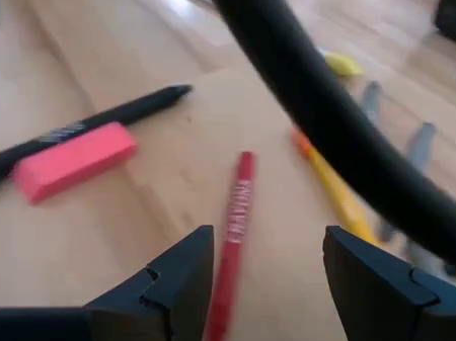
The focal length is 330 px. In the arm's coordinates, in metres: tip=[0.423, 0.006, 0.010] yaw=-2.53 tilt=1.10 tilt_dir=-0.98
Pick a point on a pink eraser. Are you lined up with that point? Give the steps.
Pink eraser: at (73, 159)
Going straight down, the gripper lands at: (267, 268)
Gap right in the image ≈ -0.083 m
Gap up in the image ≈ 0.041 m
Image right, in the arm's axes = (cos(yaw), sin(yaw)) = (cos(-2.53), sin(-2.53)) = (-0.819, -0.574)
Image up, in the arm's axes = (-sin(yaw), cos(yaw)) = (0.574, -0.819)
Move = gap right × image right + gap up × image up = -0.083 × (-0.819, -0.574) + 0.041 × (0.574, -0.819) = (0.092, 0.014) m
Goal = tip + move = (0.423, 0.006) + (0.092, 0.014) = (0.515, 0.020) m
Distance to move = √(0.092² + 0.014²) = 0.093 m
Lined up (within 0.02 m)? 0.093 ≥ 0.02, so no
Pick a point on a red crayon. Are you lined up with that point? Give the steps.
Red crayon: at (236, 233)
Going straight down, the gripper lands at: (267, 268)
Gap right in the image ≈ -0.012 m
Gap up in the image ≈ 0.013 m
Image right, in the arm's axes = (cos(yaw), sin(yaw)) = (cos(-2.53), sin(-2.53)) = (-0.819, -0.574)
Image up, in the arm's axes = (-sin(yaw), cos(yaw)) = (0.574, -0.819)
Move = gap right × image right + gap up × image up = -0.012 × (-0.819, -0.574) + 0.013 × (0.574, -0.819) = (0.017, -0.004) m
Goal = tip + move = (0.423, 0.006) + (0.017, -0.004) = (0.440, 0.002) m
Distance to move = √(0.017² + (-0.004)²) = 0.017 m
Lined up (within 0.02 m)? 0.017 < 0.02, so yes
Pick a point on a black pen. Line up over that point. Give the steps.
Black pen: at (41, 140)
Going straight down, the gripper lands at: (267, 268)
Gap right in the image ≈ -0.100 m
Gap up in the image ≈ 0.051 m
Image right, in the arm's axes = (cos(yaw), sin(yaw)) = (cos(-2.53), sin(-2.53)) = (-0.819, -0.574)
Image up, in the arm's axes = (-sin(yaw), cos(yaw)) = (0.574, -0.819)
Move = gap right × image right + gap up × image up = -0.100 × (-0.819, -0.574) + 0.051 × (0.574, -0.819) = (0.111, 0.016) m
Goal = tip + move = (0.423, 0.006) + (0.111, 0.016) = (0.534, 0.022) m
Distance to move = √(0.111² + 0.016²) = 0.112 m
Lined up already (within 0.02 m)? 0.112 ≥ 0.02, so no
